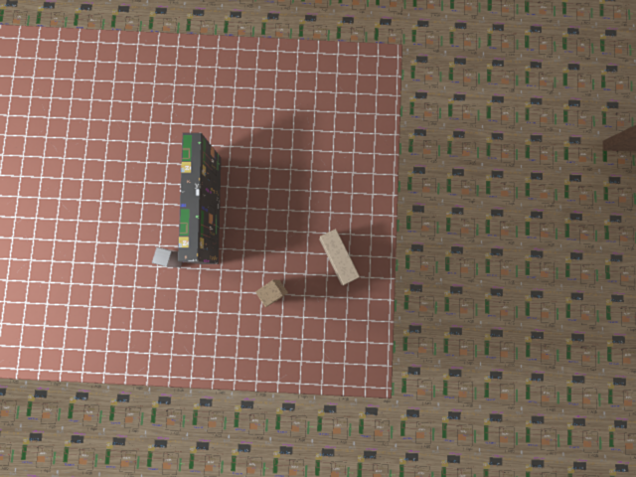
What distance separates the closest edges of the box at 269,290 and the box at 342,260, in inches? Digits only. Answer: 3.4
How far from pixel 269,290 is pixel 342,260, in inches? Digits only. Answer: 4.8
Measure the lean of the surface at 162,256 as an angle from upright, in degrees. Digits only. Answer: 90
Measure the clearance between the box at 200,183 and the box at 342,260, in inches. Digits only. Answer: 6.7
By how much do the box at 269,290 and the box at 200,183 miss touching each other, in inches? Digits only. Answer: 3.5
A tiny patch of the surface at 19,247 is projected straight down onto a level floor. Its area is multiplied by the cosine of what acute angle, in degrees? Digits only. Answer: 0
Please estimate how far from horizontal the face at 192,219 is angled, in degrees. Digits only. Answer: 0
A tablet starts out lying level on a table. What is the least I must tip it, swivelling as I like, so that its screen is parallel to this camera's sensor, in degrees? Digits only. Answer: 6
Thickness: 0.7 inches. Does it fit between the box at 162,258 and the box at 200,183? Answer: yes
